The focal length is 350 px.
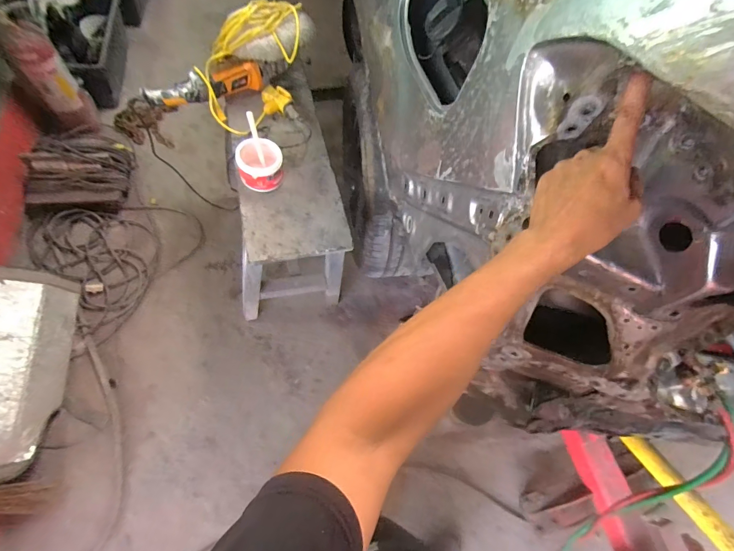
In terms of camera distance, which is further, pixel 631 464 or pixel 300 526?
pixel 631 464

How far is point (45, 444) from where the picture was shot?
1.067 m

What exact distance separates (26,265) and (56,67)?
2.675 feet

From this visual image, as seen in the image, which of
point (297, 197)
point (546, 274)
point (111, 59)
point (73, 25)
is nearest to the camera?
point (546, 274)

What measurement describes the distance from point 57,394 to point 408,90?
1341mm

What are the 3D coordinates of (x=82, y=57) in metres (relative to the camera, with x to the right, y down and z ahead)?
(-1.387, -1.064, 1.742)

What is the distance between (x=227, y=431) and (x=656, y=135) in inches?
50.87

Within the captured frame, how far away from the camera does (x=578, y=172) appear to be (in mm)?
316

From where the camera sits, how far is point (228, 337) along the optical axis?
4.353 ft

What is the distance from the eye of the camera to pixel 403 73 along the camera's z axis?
1.919 feet

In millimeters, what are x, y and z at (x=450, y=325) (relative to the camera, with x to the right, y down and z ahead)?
(69, 41, 284)

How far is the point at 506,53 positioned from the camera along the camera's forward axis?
0.377 metres

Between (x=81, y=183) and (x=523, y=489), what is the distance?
1.967 meters

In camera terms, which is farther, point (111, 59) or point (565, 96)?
point (111, 59)

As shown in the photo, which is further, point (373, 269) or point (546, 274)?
point (373, 269)

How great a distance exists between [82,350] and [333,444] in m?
1.349

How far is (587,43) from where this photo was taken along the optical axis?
305 millimetres

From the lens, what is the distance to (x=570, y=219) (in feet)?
0.989

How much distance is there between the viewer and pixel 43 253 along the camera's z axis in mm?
1308

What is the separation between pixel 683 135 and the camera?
1.131 feet

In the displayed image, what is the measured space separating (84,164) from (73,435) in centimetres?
97.4

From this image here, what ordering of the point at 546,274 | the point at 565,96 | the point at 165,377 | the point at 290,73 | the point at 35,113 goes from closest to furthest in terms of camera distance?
the point at 546,274
the point at 565,96
the point at 290,73
the point at 165,377
the point at 35,113

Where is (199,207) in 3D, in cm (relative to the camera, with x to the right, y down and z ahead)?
(-72.6, -29.7, 153.8)
